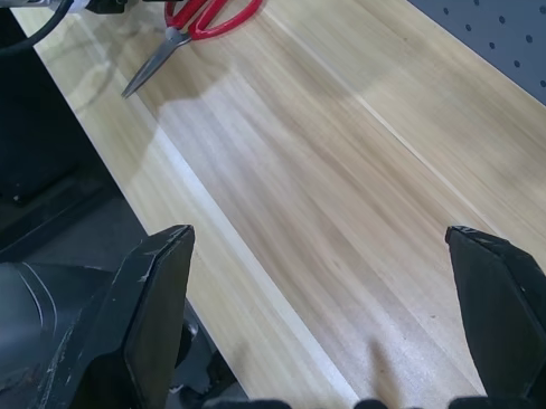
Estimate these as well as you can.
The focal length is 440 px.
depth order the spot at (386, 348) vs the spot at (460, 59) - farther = The spot at (460, 59)
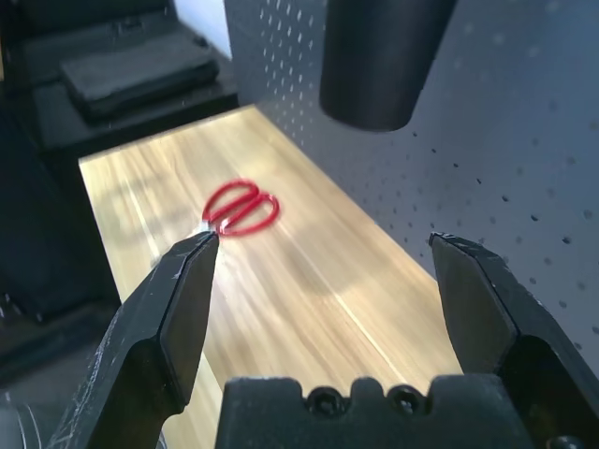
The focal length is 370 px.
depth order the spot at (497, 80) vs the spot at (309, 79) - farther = The spot at (309, 79)
